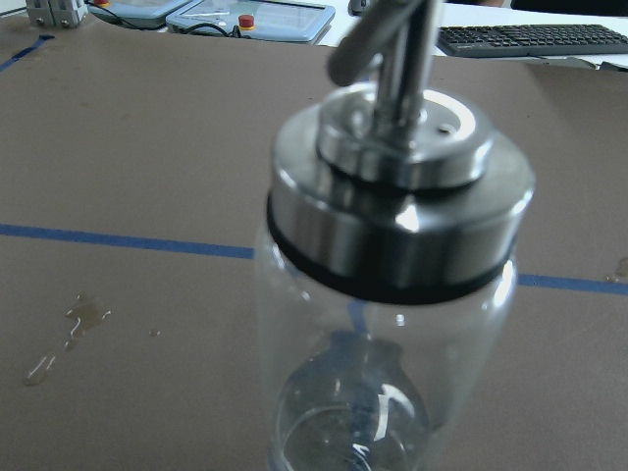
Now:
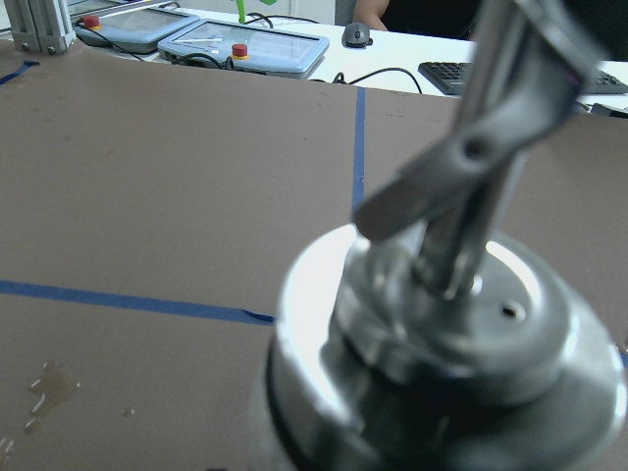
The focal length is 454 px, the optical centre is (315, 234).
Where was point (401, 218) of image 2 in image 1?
moved
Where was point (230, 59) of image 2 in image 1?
[237, 28]
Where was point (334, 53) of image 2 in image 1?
[340, 21]
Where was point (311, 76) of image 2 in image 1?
[318, 43]
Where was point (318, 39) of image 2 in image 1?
[324, 8]
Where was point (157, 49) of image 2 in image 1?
[165, 24]
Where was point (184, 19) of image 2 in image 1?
out of view
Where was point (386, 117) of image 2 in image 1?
hidden
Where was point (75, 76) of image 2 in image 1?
[88, 47]
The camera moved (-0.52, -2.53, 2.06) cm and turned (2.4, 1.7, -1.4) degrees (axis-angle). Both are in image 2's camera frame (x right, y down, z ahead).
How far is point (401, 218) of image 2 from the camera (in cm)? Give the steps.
Match in image 1: it moved, so can't triangulate
Estimated depth ≈ 11.8 cm
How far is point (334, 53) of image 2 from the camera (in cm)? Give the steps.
Match in image 1: (340, 21)
Lens distortion: small
With the camera's turn undone = (340, 21) rotated by (-2.4, -1.7, 1.4) degrees = (331, 45)
Parallax in y = 45 - 53 = -8 px, too small to triangulate
Estimated depth ≈ 99.5 cm
